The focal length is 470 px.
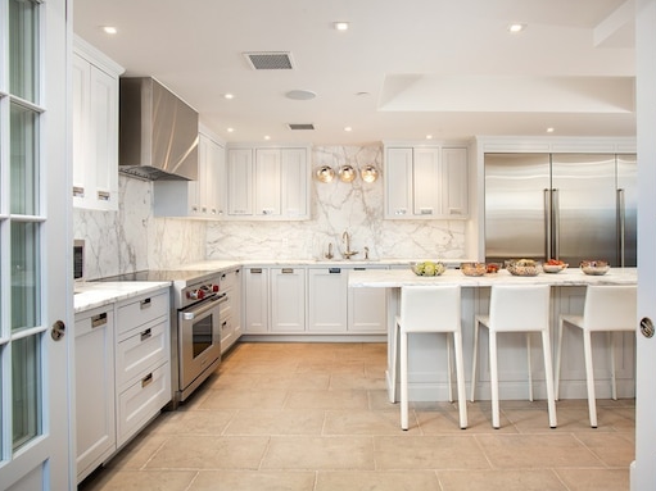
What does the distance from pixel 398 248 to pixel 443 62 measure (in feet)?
10.1

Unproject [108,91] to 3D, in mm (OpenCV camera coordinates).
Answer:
(-1407, -992, 3075)

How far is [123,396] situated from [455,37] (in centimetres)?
277

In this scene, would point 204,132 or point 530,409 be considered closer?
point 530,409

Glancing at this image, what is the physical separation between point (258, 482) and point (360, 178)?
4166mm

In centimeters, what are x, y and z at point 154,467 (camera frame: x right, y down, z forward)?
(-90, 116, 251)

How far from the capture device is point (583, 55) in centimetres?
299

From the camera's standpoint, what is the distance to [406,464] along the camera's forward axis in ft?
8.02

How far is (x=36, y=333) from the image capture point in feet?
5.02

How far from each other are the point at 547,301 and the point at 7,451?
276 centimetres

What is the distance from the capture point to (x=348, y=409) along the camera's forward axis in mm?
3253

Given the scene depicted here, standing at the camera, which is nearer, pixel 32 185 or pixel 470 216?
pixel 32 185

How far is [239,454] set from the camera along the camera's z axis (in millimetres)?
2623

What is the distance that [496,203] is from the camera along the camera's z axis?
5.07m

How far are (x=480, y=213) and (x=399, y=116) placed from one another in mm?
1538

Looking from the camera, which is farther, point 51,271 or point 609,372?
point 609,372

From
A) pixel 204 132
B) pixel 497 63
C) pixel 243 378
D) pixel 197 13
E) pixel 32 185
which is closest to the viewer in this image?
pixel 32 185

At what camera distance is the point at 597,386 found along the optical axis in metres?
3.37

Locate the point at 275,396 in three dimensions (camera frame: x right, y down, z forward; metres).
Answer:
(-0.39, 1.14, 3.56)

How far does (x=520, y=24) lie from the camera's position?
252 centimetres

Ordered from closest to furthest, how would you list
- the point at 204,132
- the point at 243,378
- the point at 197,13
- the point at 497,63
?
the point at 197,13, the point at 497,63, the point at 243,378, the point at 204,132

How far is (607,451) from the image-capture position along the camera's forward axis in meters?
2.52

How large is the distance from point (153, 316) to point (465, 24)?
2.53 metres
